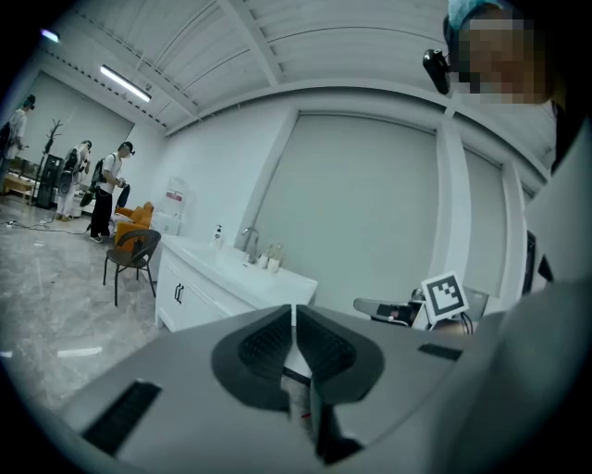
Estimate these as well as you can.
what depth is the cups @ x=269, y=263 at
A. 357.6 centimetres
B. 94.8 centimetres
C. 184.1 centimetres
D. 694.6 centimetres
B. 94.8 centimetres
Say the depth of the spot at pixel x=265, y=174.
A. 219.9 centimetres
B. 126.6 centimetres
B. 126.6 centimetres
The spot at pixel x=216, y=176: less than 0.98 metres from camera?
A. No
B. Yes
A. No
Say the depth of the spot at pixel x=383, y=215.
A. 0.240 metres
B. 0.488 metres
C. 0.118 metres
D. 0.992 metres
D. 0.992 metres
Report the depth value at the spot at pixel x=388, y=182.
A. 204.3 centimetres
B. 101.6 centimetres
B. 101.6 centimetres
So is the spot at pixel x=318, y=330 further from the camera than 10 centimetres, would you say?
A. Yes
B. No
B. No
